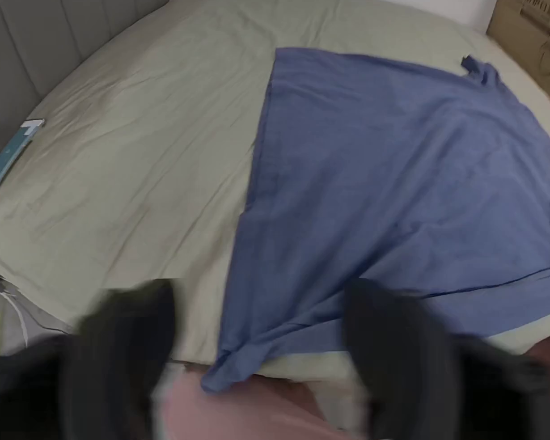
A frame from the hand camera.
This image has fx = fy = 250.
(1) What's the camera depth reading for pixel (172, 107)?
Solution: approximately 32.0 centimeters
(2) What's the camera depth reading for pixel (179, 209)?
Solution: approximately 24.4 centimeters
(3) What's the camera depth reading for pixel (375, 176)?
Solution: approximately 26.8 centimeters
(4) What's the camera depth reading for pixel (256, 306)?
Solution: approximately 20.2 centimeters
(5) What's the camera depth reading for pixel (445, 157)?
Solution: approximately 28.5 centimeters
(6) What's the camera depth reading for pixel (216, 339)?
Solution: approximately 19.1 centimeters
